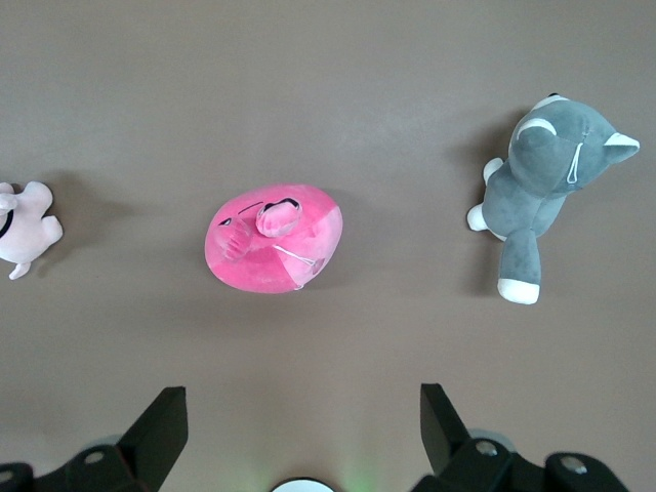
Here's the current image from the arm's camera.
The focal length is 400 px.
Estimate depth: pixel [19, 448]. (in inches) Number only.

26.8

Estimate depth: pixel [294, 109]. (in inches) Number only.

23.0

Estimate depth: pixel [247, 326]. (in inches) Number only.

25.3

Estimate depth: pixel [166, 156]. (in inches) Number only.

23.5

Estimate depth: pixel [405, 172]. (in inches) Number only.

23.7

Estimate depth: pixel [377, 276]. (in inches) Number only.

24.7

